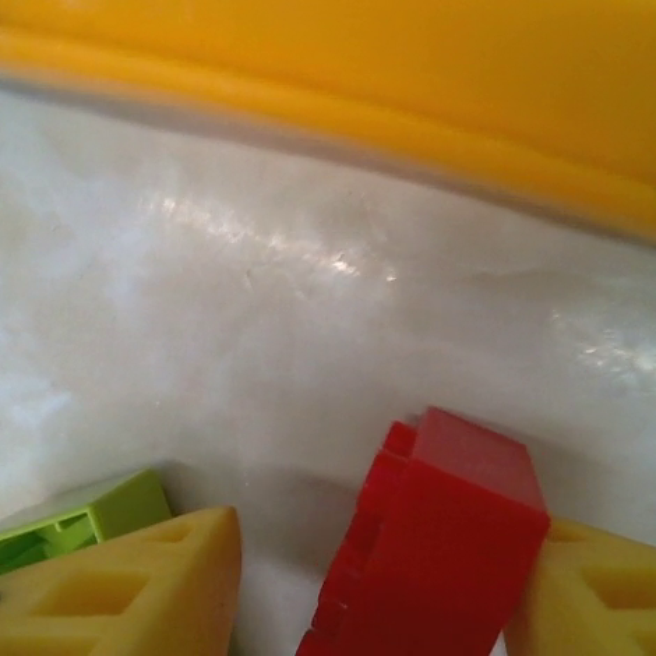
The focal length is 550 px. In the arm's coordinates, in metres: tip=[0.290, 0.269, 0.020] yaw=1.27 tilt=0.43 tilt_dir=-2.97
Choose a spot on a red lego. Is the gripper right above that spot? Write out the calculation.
Red lego: pixel (436, 545)
Where the gripper would land: (366, 534)
Offset right in the image: about 0.013 m
Offset up in the image: about 0.008 m
Image right, in the arm's axes = (cos(yaw), sin(yaw)) = (cos(1.27), sin(1.27)) = (0.296, 0.955)
Image up, in the arm's axes = (-sin(yaw), cos(yaw)) = (-0.955, 0.296)
Move = offset right * image right + offset up * image up = 0.013 * (0.296, 0.955) + 0.008 * (-0.955, 0.296) = (-0.004, 0.015) m
New position = tip + move = (0.290, 0.269) + (-0.004, 0.015) = (0.286, 0.284) m
Length of the move = sqrt((-0.004)^2 + 0.015^2) = 0.016 m
Lined up (within 0.02 m)? 0.016 < 0.02, so yes
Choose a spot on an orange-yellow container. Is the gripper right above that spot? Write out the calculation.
Orange-yellow container: pixel (405, 70)
Where the gripper would land: (366, 534)
Offset right in the image: about 0.010 m
Offset up in the image: about 0.066 m
Image right, in the arm's axes = (cos(yaw), sin(yaw)) = (cos(1.27), sin(1.27)) = (0.296, 0.955)
Image up, in the arm's axes = (-sin(yaw), cos(yaw)) = (-0.955, 0.296)
Move = offset right * image right + offset up * image up = 0.010 * (0.296, 0.955) + 0.066 * (-0.955, 0.296) = (-0.060, 0.029) m
New position = tip + move = (0.290, 0.269) + (-0.060, 0.029) = (0.230, 0.298) m
Length of the move = sqrt((-0.060)^2 + 0.029^2) = 0.067 m
Lined up (within 0.02 m)? 0.067 >= 0.02, so no
